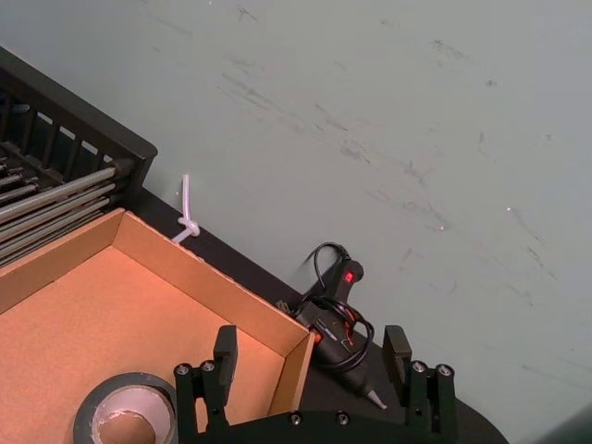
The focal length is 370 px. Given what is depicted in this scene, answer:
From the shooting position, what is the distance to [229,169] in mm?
397

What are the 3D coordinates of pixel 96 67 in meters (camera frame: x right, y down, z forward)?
(-0.220, -0.174, 0.394)

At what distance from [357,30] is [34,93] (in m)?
0.278

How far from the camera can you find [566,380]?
40.0 centimetres

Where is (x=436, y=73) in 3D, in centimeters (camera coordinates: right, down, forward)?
(12.2, -13.6, 32.0)

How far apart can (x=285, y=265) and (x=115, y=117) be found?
0.256 meters

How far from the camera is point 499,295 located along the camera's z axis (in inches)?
15.00

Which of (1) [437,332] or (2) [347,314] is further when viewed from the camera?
(1) [437,332]

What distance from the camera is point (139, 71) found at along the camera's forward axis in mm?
384

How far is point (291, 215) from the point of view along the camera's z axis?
0.400 meters

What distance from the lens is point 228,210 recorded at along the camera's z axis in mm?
414

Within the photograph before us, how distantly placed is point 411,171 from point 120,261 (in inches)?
11.07

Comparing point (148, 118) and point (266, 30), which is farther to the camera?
point (148, 118)

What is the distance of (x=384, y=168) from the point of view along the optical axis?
1.183 ft

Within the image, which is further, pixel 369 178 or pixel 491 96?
pixel 369 178

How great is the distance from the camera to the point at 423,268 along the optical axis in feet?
1.279

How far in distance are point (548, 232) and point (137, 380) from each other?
0.372 metres

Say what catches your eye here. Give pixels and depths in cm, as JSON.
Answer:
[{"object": "silver tape", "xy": [125, 413], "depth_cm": 22.3}]
